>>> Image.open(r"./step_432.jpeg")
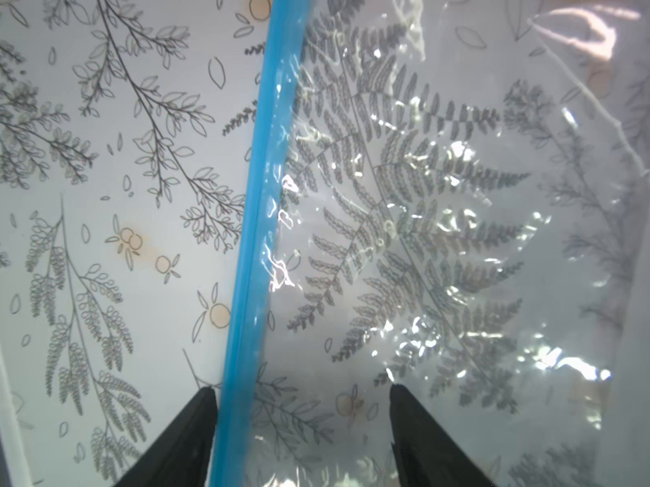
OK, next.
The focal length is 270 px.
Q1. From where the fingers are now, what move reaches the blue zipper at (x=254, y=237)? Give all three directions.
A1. The fingertips need to go 0.018 meters left, 0.044 meters up and 0.032 meters forward.

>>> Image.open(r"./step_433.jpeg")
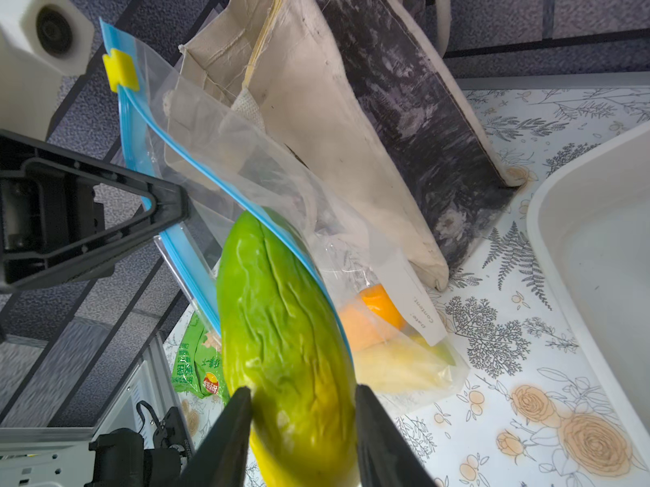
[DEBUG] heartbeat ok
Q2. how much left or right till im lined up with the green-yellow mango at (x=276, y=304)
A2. 0.009 meters left, roughly.

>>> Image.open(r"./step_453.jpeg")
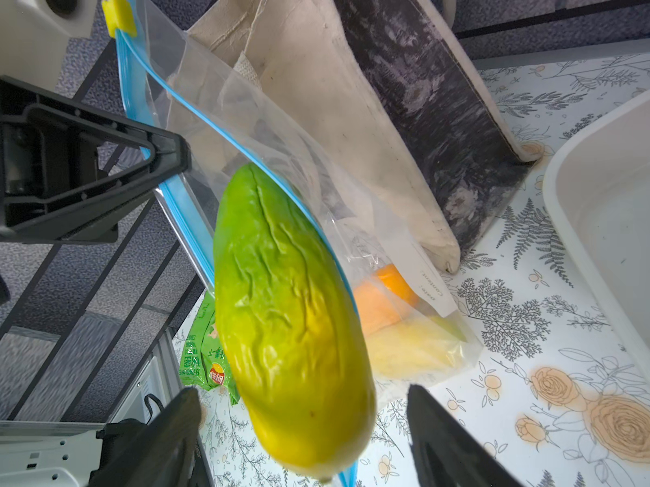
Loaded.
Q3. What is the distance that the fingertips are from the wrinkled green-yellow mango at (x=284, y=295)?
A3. 0.035 meters, roughly.

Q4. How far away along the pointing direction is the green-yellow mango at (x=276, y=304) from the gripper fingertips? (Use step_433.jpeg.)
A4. Approx. 0.019 meters.

